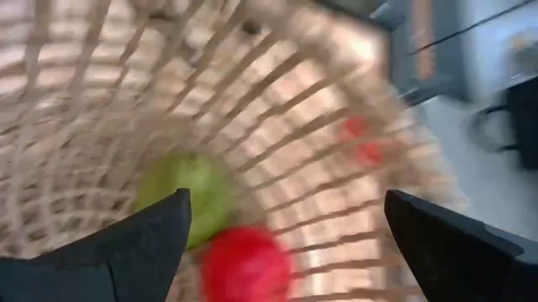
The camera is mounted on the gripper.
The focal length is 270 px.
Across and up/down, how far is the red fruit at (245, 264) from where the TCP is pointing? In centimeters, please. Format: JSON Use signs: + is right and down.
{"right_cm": -2.8, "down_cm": 10.0}
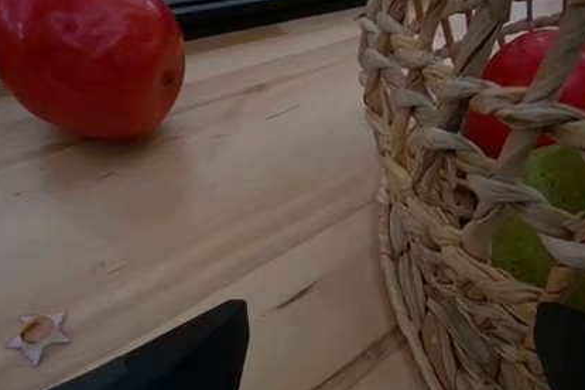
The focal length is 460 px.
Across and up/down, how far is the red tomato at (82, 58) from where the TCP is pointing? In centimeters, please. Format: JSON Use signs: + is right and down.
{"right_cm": -13.4, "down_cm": -6.5}
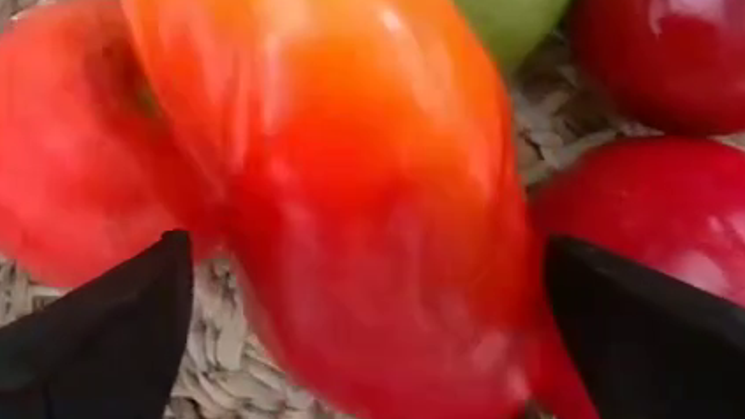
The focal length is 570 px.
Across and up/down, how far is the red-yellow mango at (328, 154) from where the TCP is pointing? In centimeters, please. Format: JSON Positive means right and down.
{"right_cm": -1.0, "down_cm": -2.4}
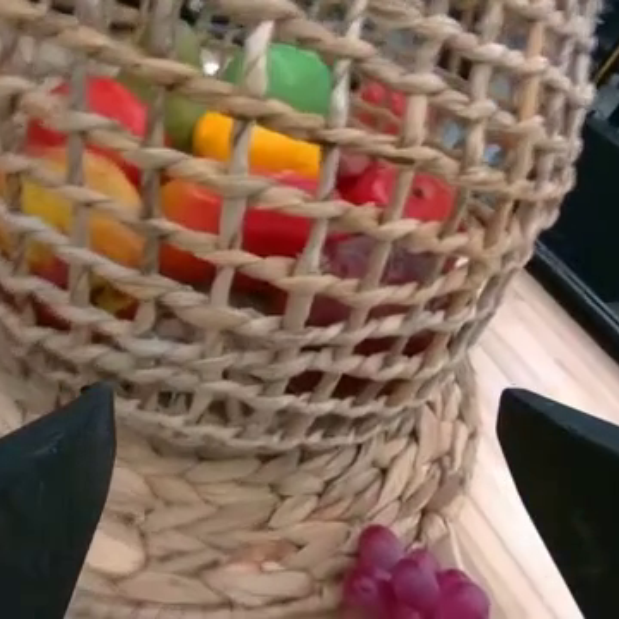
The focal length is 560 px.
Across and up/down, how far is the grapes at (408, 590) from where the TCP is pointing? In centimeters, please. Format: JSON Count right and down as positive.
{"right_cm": 4.1, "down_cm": 10.7}
